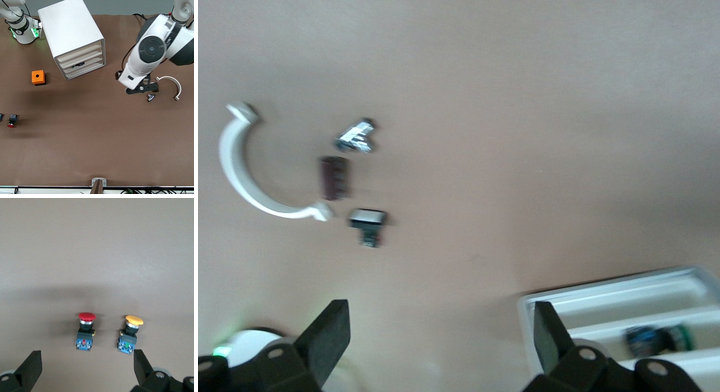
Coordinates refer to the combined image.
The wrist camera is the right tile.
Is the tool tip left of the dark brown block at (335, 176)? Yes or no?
no
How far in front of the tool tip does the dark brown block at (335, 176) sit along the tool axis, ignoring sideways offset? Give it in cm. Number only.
29.6
